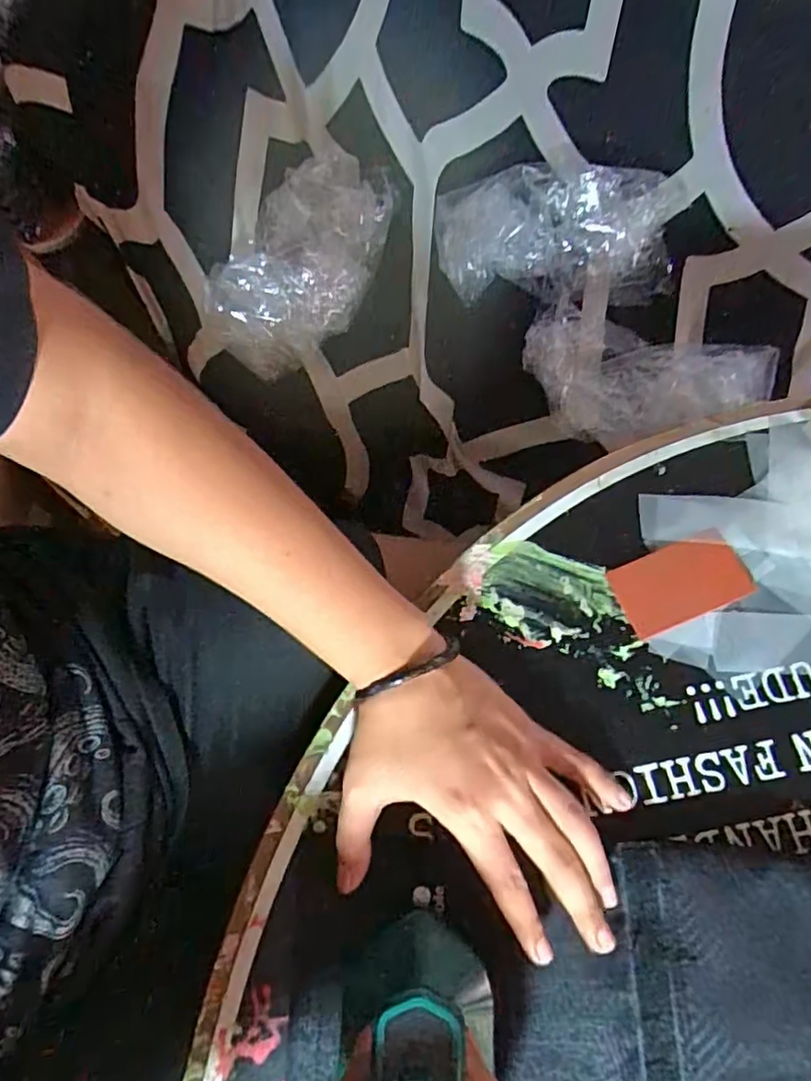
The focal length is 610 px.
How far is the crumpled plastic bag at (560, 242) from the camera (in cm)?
81.5
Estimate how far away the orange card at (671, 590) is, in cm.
41.5
